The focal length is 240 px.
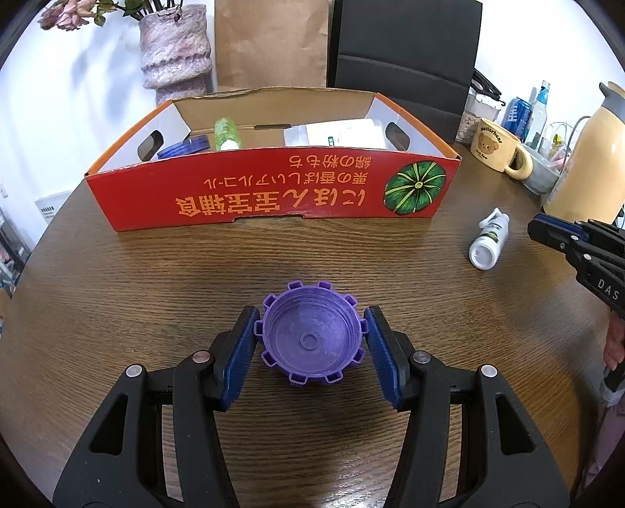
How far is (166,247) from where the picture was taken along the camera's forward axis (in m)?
0.173

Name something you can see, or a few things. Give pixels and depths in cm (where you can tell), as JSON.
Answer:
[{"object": "yellow kettle", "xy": [594, 156]}, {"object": "purple toothed cap", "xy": [311, 336], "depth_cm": 10.7}, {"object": "bottle", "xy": [490, 242], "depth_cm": 16.0}, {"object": "red cardboard box", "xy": [274, 203], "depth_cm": 18.2}]

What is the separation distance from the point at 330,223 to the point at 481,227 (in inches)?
6.01

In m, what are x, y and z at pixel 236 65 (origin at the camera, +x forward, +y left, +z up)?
(0.315, 0.129, 0.315)

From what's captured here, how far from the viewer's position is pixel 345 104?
1.037ft

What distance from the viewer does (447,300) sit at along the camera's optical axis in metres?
0.155

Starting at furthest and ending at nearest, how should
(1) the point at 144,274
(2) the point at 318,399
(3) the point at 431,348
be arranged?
1. (1) the point at 144,274
2. (3) the point at 431,348
3. (2) the point at 318,399

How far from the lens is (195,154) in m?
0.136

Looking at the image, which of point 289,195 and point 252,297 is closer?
point 252,297

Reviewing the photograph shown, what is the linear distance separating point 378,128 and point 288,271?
5.20 inches

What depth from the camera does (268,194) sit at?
0.173 metres

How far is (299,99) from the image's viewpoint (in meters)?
0.305

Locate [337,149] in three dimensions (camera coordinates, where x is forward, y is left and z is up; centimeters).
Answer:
(14.9, -1.7, 6.4)

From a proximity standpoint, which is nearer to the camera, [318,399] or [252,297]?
[318,399]

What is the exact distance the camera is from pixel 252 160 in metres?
0.147

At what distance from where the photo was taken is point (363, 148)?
0.495ft

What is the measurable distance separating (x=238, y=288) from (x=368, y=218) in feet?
0.410

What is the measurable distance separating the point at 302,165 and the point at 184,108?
0.272 metres
